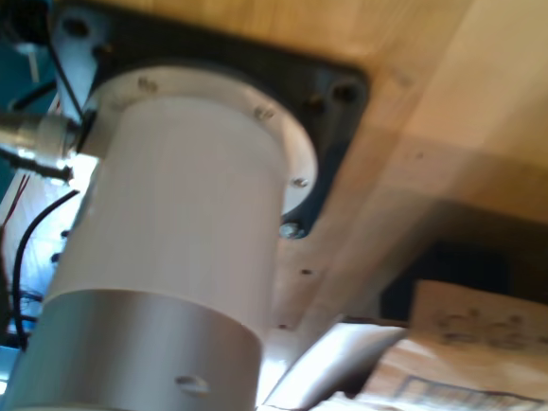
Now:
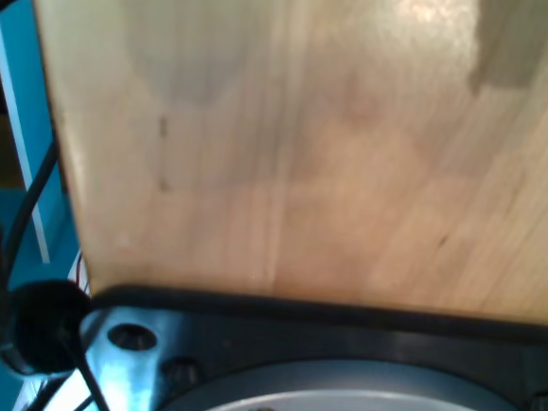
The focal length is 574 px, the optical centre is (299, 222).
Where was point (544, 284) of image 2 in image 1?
[298, 20]
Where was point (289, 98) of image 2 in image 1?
out of view
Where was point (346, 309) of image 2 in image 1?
[195, 26]
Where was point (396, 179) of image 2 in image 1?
out of view
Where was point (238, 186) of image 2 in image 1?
out of view
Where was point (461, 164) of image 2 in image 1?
out of view
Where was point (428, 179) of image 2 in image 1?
out of view
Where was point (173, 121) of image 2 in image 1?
out of view
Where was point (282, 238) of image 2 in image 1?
out of view
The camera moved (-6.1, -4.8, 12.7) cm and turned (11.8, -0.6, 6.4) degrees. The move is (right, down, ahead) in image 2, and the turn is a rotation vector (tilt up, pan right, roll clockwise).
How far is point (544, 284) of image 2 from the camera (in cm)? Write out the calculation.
Match in image 1: (298, 20)
Lens distortion: small
Corrected for the turn = (298, 20) rotated by (-11.8, 0.6, -6.4) degrees = (289, 146)
Parallax in x = 289 - 544 = -255 px
Pixels from centre = 289 - 299 = -10 px
Depth = (focal length * move right - pixels from centre * move ahead) / parallax = (574 * (-6.1) - (-10) * 12.7) / (-255) = (-3501.4 - (-127)) / (-255) = -3374.4 / (-255) = 13.2 cm
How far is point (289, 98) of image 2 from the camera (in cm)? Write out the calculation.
Match in image 1: out of view, so can't triangulate
Depth ~ 10.3 cm
